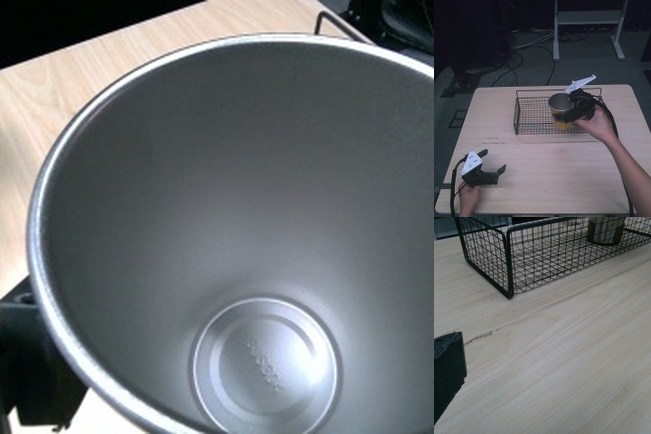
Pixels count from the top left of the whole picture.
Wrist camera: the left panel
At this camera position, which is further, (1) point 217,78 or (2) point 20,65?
(2) point 20,65

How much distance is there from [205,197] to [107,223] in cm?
3.1

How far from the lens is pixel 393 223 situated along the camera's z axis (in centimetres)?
8.6

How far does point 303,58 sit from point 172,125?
0.095 feet

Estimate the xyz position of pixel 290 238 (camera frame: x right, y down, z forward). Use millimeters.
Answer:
(23, 6, 121)

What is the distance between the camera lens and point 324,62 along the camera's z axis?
76 mm

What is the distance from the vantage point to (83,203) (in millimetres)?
67

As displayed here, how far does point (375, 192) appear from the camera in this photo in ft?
0.286

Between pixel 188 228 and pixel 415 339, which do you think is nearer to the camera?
pixel 415 339

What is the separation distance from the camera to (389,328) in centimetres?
9.3

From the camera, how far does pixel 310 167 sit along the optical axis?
3.71 inches

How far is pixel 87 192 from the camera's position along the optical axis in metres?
0.067

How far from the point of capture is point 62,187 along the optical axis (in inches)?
2.35

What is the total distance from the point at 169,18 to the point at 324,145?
1.532 feet

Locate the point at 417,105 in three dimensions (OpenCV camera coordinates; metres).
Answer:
(0.037, -0.020, 0.070)

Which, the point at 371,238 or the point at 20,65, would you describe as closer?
the point at 371,238

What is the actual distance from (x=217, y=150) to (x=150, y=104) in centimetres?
2.1

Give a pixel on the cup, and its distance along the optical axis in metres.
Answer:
(306, 225), 0.112 metres
